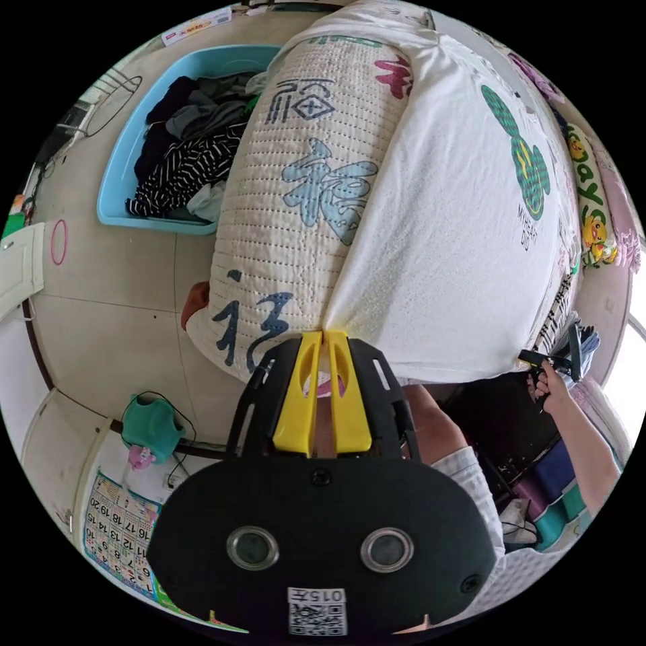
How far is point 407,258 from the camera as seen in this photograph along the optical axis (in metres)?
0.15

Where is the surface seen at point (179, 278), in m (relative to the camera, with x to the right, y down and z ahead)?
(-0.496, -0.176, 0.516)

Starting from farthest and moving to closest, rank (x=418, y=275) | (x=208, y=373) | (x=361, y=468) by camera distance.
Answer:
(x=208, y=373), (x=418, y=275), (x=361, y=468)

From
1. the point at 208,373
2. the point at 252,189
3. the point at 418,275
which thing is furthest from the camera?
the point at 208,373

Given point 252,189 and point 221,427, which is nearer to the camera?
point 252,189

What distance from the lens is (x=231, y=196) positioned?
133 mm

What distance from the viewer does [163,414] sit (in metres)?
0.68

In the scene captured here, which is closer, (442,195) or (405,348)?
(442,195)

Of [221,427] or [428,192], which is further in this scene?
[221,427]

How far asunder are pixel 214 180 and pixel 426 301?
18.93 inches

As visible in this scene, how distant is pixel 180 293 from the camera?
537mm

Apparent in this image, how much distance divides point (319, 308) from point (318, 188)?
98mm

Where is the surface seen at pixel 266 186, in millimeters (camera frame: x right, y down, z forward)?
(-46, -115, 121)

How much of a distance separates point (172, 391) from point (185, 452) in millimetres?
452

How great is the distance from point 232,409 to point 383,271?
0.95 metres

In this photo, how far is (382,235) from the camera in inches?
5.56

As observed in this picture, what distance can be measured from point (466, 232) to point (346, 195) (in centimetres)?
13.5

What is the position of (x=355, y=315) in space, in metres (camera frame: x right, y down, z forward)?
(0.027, -0.012, 0.166)

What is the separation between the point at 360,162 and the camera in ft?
0.39

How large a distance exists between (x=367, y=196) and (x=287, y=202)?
66 millimetres

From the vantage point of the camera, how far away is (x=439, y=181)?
0.409 ft

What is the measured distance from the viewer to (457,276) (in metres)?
0.17

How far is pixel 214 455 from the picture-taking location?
2.831 ft
